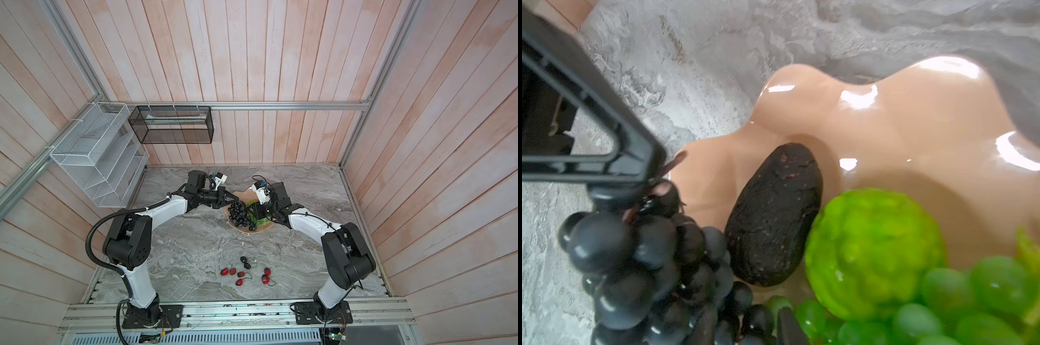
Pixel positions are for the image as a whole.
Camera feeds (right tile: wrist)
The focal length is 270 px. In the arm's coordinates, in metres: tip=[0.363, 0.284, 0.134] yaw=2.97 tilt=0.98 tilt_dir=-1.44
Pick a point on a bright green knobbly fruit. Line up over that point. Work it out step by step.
Bright green knobbly fruit: pixel (873, 255)
Where the gripper would land: (808, 316)
Error right in the image ~ 0.047 m
Error up in the image ~ 0.023 m
Image right, in the arm's axes = (cos(yaw), sin(yaw)) = (cos(2.97), sin(2.97)) = (-0.985, 0.171)
Image up, in the arm's axes = (-sin(yaw), cos(yaw)) = (-0.171, -0.985)
Move = error right * image right + error up * image up = 0.047 * (-0.985, 0.171) + 0.023 * (-0.171, -0.985) = (-0.050, -0.015) m
Goal = tip + move = (0.363, 0.284) + (-0.050, -0.015) = (0.313, 0.269) m
Distance to move = sqrt((-0.050)**2 + (-0.015)**2) = 0.052 m
Lined up already (within 0.02 m)? 0.052 >= 0.02, so no
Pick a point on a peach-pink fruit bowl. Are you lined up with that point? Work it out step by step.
Peach-pink fruit bowl: pixel (919, 116)
Where the gripper would land: (808, 316)
Error right in the image ~ 0.087 m
Error up in the image ~ 0.098 m
Image right, in the arm's axes = (cos(yaw), sin(yaw)) = (cos(2.97), sin(2.97)) = (-0.985, 0.171)
Image up, in the arm's axes = (-sin(yaw), cos(yaw)) = (-0.171, -0.985)
Move = error right * image right + error up * image up = 0.087 * (-0.985, 0.171) + 0.098 * (-0.171, -0.985) = (-0.102, -0.082) m
Goal = tip + move = (0.363, 0.284) + (-0.102, -0.082) = (0.261, 0.202) m
Distance to move = sqrt((-0.102)**2 + (-0.082)**2) = 0.131 m
Lined up (within 0.02 m)? 0.131 >= 0.02, so no
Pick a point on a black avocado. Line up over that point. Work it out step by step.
Black avocado: pixel (774, 213)
Where the gripper would land: (808, 316)
Error right in the image ~ -0.001 m
Error up in the image ~ 0.053 m
Image right, in the arm's axes = (cos(yaw), sin(yaw)) = (cos(2.97), sin(2.97)) = (-0.985, 0.171)
Image up, in the arm's axes = (-sin(yaw), cos(yaw)) = (-0.171, -0.985)
Move = error right * image right + error up * image up = -0.001 * (-0.985, 0.171) + 0.053 * (-0.171, -0.985) = (-0.008, -0.052) m
Goal = tip + move = (0.363, 0.284) + (-0.008, -0.052) = (0.355, 0.232) m
Distance to move = sqrt((-0.008)**2 + (-0.052)**2) = 0.053 m
Lined up already (within 0.02 m)? 0.053 >= 0.02, so no
